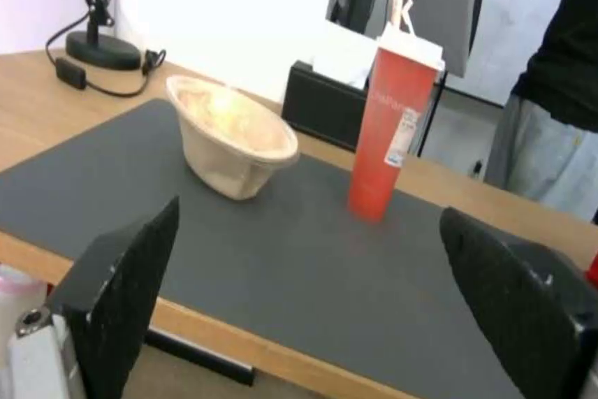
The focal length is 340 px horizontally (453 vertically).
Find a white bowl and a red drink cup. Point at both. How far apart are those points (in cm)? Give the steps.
White bowl: pixel (219, 150), depth ≈ 37.0 cm
Red drink cup: pixel (407, 65), depth ≈ 40.1 cm
Offset across the image ≈ 23.2 cm
Depth offset = 40.1 − 37.0 = 3.1 cm
Total distance = √(offset across the image² + depth offset²) = √(23.2² + 3.1²) = 23.4 cm
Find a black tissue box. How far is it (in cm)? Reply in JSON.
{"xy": [323, 107], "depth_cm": 69.9}
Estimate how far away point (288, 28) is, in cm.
83.0
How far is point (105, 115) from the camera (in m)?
0.50
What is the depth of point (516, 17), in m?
2.67
